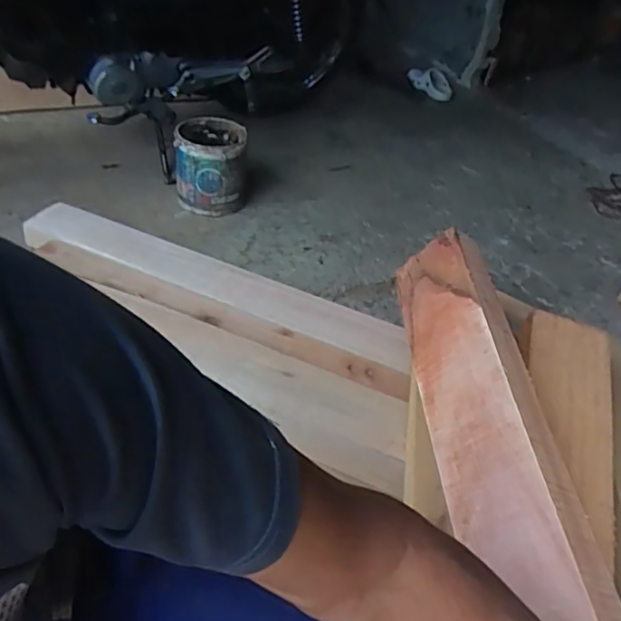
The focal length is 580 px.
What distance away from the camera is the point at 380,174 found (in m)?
1.773

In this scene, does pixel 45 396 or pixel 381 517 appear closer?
pixel 45 396

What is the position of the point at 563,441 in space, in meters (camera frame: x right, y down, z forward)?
(0.335, 0.173, 0.769)

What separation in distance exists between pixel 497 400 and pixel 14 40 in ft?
4.018

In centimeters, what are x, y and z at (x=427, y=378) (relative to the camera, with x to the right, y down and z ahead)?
(14.8, 8.6, 73.4)

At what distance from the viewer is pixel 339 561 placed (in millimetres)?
314

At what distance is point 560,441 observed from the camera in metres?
0.769

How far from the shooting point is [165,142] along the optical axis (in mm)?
1519

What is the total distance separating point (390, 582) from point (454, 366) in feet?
1.307

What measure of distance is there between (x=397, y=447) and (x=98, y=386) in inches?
29.04

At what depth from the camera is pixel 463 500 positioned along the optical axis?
623 millimetres

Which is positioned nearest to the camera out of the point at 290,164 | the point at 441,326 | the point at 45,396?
the point at 45,396

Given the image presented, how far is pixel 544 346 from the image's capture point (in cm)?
88.6

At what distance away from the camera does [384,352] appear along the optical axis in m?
1.095

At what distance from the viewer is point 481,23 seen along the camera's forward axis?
7.661 feet

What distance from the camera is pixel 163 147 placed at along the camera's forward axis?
1560 mm

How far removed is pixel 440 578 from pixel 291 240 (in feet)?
3.781

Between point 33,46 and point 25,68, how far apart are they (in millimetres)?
50

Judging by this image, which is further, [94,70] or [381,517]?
[94,70]

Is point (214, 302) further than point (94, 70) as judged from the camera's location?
No

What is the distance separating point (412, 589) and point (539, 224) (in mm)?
1549

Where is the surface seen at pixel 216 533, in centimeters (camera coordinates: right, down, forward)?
(-4.2, 10.1, 26.2)

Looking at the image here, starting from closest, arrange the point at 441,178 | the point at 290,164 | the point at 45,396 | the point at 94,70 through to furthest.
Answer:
1. the point at 45,396
2. the point at 94,70
3. the point at 290,164
4. the point at 441,178
